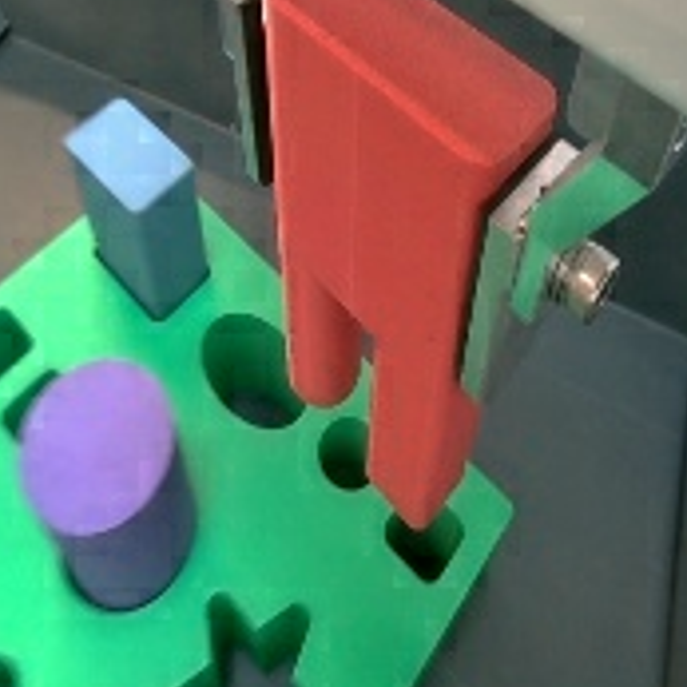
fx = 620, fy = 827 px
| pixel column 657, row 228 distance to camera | 34 cm |
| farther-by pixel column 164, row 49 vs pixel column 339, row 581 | 18 cm |
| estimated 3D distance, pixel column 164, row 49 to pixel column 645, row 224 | 31 cm |
